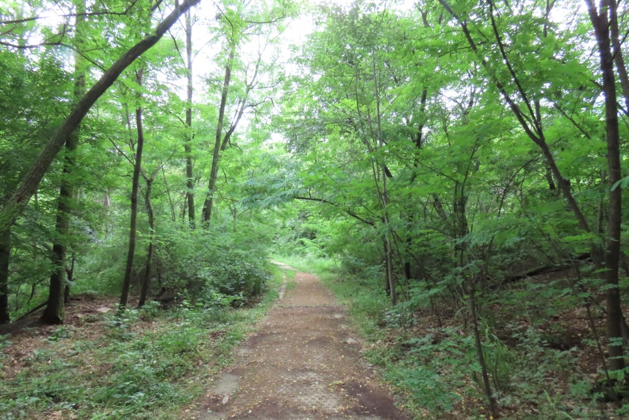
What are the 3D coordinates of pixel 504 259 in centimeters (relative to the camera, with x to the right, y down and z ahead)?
(378, 99, 632)

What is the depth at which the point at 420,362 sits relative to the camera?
5.12 meters

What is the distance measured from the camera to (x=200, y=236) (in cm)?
1135

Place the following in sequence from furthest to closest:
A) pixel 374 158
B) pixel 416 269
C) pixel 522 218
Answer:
pixel 416 269
pixel 374 158
pixel 522 218

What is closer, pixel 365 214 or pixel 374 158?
pixel 374 158

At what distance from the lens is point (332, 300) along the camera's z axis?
12.1 metres

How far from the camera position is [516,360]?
4504mm

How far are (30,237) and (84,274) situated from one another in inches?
214

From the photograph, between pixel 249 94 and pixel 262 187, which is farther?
pixel 249 94

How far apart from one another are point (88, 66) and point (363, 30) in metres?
5.87

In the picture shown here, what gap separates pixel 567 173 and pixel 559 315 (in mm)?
3180

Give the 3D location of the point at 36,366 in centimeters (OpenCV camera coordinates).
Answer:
(-464, 260, 530)

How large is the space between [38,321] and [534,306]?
10.6 metres

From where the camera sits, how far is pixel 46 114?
622cm

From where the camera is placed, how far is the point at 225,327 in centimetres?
797

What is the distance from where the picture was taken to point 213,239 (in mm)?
11828

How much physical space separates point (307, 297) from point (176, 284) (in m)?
5.08

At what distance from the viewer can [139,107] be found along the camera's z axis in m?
7.53

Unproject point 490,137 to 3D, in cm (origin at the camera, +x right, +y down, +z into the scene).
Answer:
(223, -92, 402)

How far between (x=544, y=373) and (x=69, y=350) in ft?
26.4

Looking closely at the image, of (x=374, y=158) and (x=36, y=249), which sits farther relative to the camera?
(x=36, y=249)

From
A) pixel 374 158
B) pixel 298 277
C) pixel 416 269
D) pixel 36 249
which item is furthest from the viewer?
pixel 298 277

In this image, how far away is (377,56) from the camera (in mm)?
7363
